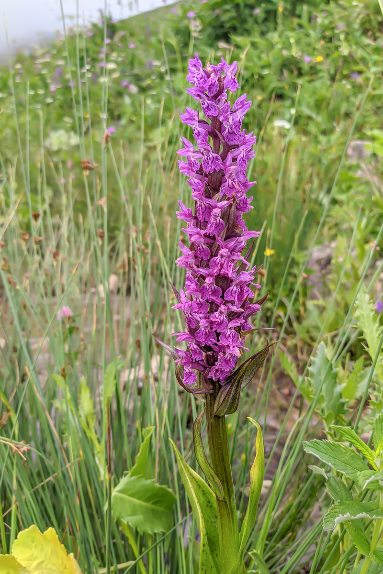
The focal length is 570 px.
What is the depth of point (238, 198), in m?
0.221
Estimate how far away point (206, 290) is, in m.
0.222
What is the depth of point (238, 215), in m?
0.225
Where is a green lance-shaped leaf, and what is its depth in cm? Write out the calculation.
Pixel: (253, 491)
Edge pixels: (234, 570), (257, 422)
Apparent span = sqrt((257 - 234)^2 + (570 - 422)^2) = 150 px
True span: about 6.2 cm
Distance = focal length * true span / apparent span = 570 * 6.2 / 150 = 23.6 cm
